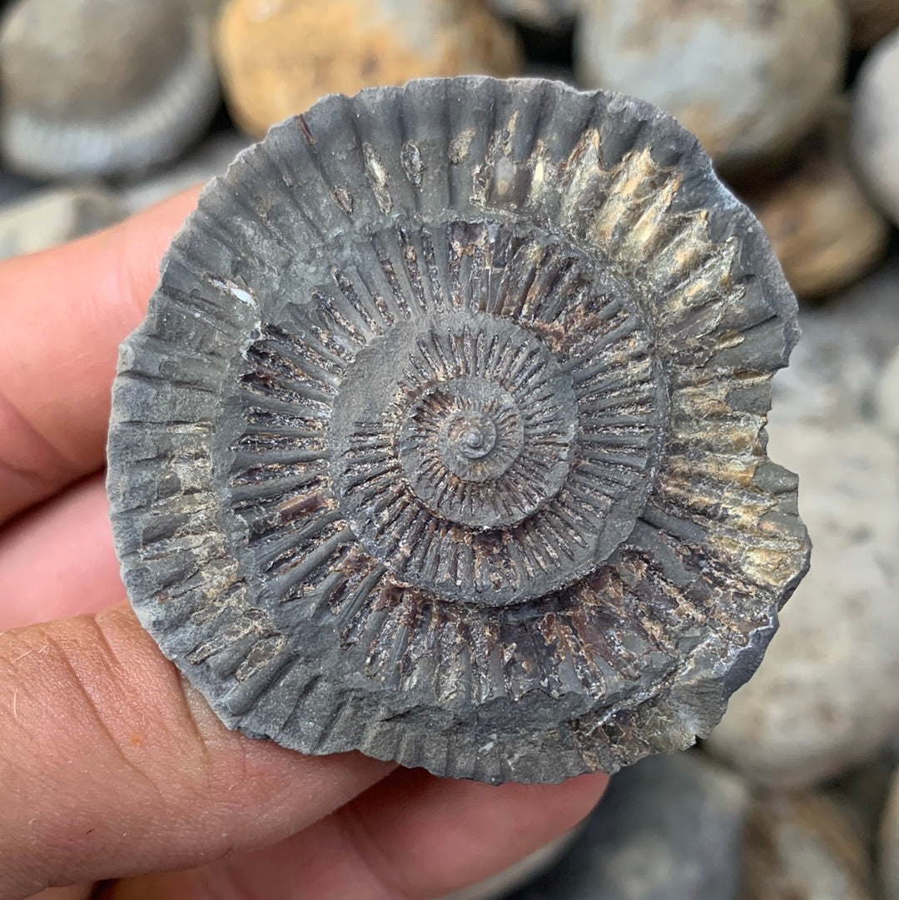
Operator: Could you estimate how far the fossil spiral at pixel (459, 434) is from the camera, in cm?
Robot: Roughly 12.5 centimeters from the viewpoint.
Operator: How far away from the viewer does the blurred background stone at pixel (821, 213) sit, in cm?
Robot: Estimated at 21.0 centimeters.
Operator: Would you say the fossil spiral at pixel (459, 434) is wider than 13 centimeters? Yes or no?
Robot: no
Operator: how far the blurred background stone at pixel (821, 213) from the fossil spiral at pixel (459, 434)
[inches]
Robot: Around 4.3 inches, point to point.
